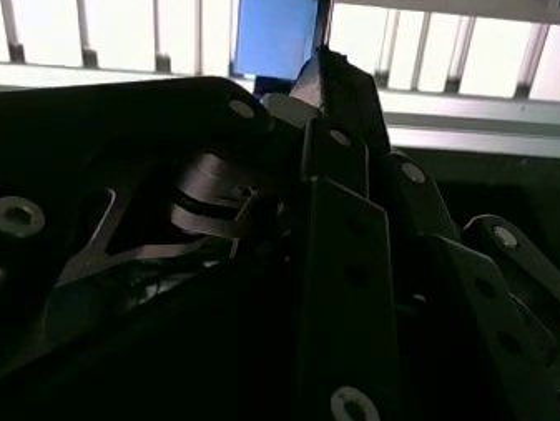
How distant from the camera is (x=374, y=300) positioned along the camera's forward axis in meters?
0.086

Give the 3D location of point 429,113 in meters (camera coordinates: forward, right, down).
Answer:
(0.368, 0.084, -0.055)

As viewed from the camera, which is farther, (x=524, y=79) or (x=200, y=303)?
(x=524, y=79)

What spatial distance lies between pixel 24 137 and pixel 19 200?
0.012 m

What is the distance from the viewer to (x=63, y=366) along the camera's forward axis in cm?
6.8

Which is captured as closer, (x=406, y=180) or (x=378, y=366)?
(x=378, y=366)

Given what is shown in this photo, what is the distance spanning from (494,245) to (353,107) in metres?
0.044

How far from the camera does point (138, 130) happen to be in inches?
3.97

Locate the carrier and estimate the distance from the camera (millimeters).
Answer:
(276,34), 173 millimeters

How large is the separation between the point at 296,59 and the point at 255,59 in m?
0.011

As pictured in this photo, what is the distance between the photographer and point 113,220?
10.5cm

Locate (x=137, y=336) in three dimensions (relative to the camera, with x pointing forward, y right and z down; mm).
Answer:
(74, -16, 14)

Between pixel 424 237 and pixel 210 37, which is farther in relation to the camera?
pixel 210 37

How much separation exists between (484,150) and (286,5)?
9.61 inches

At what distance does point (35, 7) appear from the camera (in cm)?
33.4

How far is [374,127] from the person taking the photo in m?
0.141

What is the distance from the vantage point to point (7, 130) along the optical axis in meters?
0.087

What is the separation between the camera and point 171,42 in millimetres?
344
